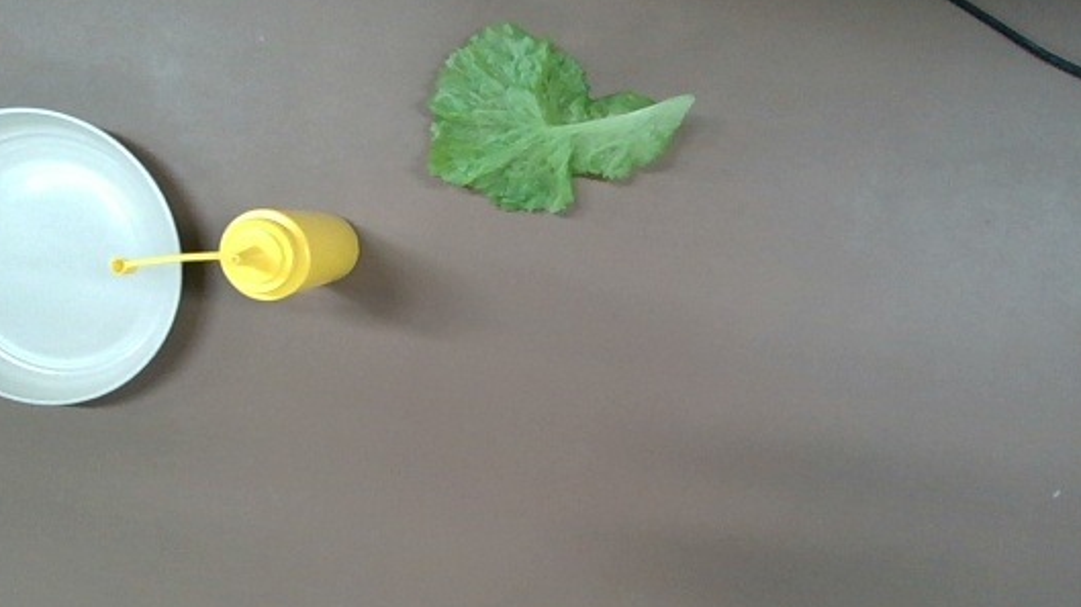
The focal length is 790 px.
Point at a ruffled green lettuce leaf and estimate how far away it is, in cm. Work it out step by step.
Position in the image: (538, 119)
Opposite edges: (434, 86), (639, 168)
Apparent size = sqrt((639 - 434)**2 + (168 - 86)**2) = 221 px
Real size ~ 14.6 cm
Depth = focal length * real size / apparent size = 790 * 14.6 / 221 = 52.2 cm
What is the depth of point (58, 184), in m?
0.54
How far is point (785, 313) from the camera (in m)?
0.56
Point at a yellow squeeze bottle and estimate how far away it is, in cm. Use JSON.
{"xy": [287, 254], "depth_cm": 40.7}
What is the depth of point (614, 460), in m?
0.57
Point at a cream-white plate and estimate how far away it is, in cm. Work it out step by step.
Position in the image: (29, 254)
Opposite edges: (34, 109), (34, 403)
Apparent size = 403 - 109 = 294 px
Real size ~ 19.9 cm
Depth = focal length * real size / apparent size = 790 * 19.9 / 294 = 53.5 cm
